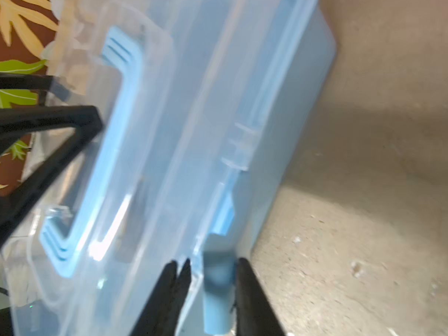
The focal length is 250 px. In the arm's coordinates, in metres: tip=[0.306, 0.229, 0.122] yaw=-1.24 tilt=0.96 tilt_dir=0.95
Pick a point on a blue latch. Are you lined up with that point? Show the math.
Blue latch: pixel (219, 294)
Where the gripper would land, going straight down: (203, 276)
Gap right in the image ≈ 0.006 m
Gap up in the image ≈ -0.004 m
Image right, in the arm's axes = (cos(yaw), sin(yaw)) = (cos(-1.24), sin(-1.24)) = (0.325, -0.946)
Image up, in the arm's axes = (-sin(yaw), cos(yaw)) = (0.946, 0.325)
Move = gap right · image right + gap up · image up = 0.006 · (0.325, -0.946) + (-0.004) · (0.946, 0.325) = (-0.002, -0.007) m
Goal = tip + move = (0.306, 0.229) + (-0.002, -0.007) = (0.304, 0.222) m
Distance to move = √((-0.002)² + (-0.007)²) = 0.007 m
Lined up (within 0.02 m)? 0.007 < 0.02, so yes
